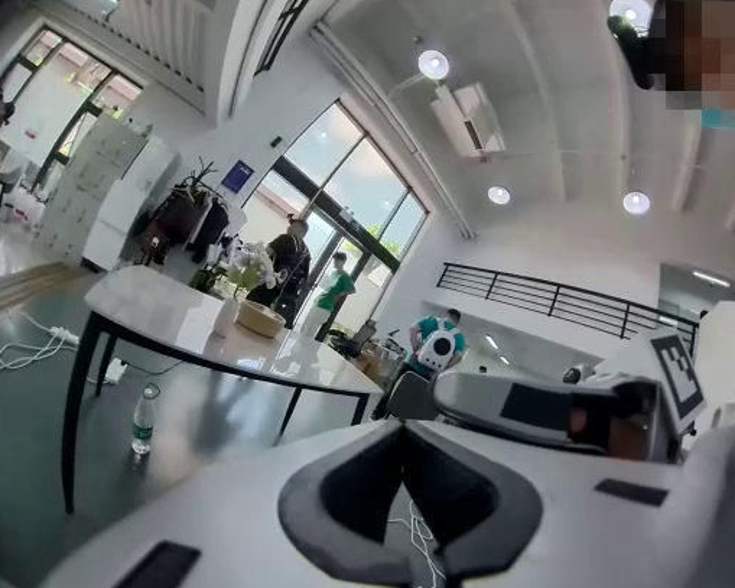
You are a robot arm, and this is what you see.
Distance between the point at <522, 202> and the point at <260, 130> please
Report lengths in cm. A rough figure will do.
611 centimetres

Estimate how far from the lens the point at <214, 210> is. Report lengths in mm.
2597 millimetres

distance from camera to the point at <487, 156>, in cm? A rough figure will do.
437 centimetres

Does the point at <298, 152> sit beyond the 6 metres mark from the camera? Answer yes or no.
no

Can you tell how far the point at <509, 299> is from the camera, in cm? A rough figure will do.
430 centimetres

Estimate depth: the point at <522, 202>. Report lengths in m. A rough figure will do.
4.86 metres

